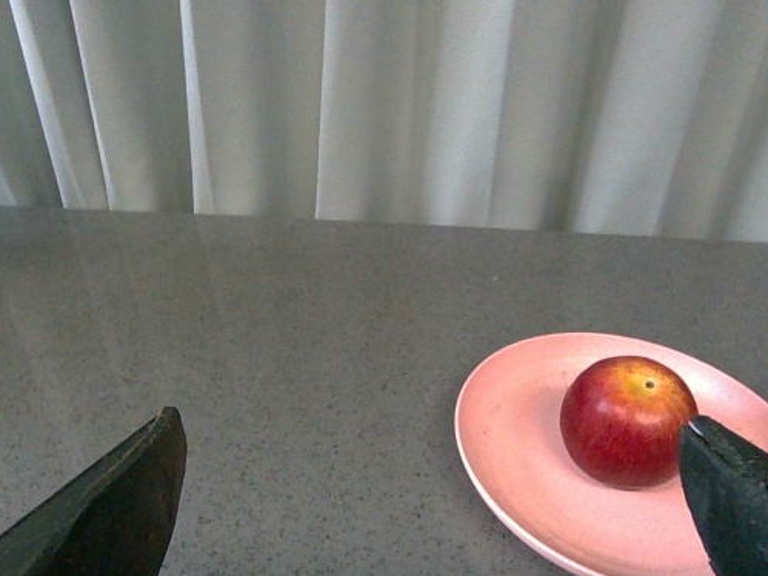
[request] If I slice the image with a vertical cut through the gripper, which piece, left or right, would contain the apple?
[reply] right
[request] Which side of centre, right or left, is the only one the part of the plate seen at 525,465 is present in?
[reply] right
